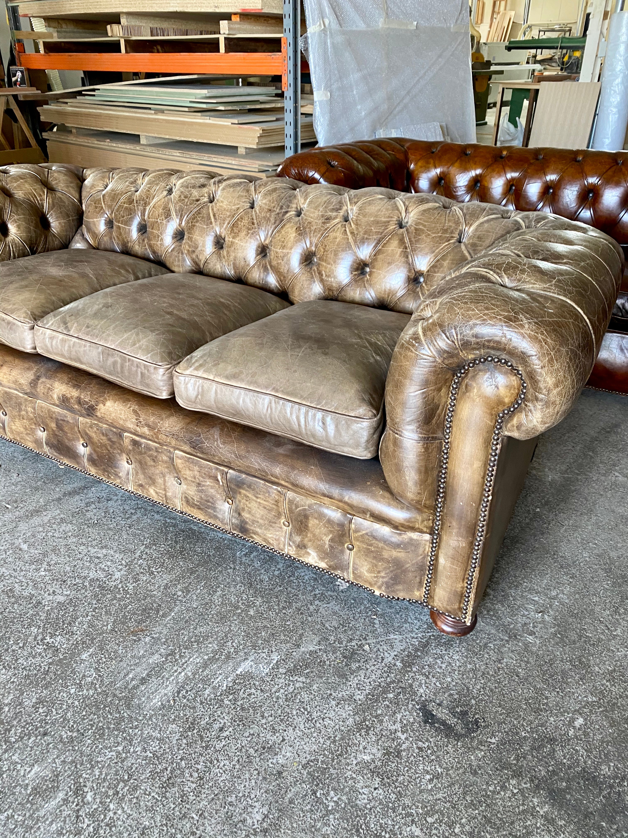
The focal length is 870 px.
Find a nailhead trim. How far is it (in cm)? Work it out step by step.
Pixel: (488, 478)
Endpoints: (463, 619), (491, 355)
Apparent span = sqrt((491 - 463)^2 + (619 - 355)^2) = 265 px
True span ≈ 55.6 cm
Distance = focal length * true span / apparent span = 870 * 55.6 / 265 = 182.5 cm
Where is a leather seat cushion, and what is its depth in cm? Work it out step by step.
Pixel: (148, 326)
Endpoints: (38, 351), (289, 303)
Apparent span = sqrt((289 - 38)^2 + (351 - 303)^2) = 256 px
True span ≈ 64.8 cm
Distance = focal length * true span / apparent span = 870 * 64.8 / 256 = 220.2 cm
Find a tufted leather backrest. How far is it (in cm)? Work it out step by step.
Pixel: (294, 232)
Endpoints: (86, 212), (545, 222)
Apparent span = sqrt((545 - 86)^2 + (222 - 212)^2) = 459 px
True span ≈ 126.6 cm
Distance = focal length * true span / apparent span = 870 * 126.6 / 459 = 240.0 cm
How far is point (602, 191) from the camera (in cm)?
306.8
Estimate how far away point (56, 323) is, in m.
2.231
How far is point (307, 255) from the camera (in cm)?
237.8
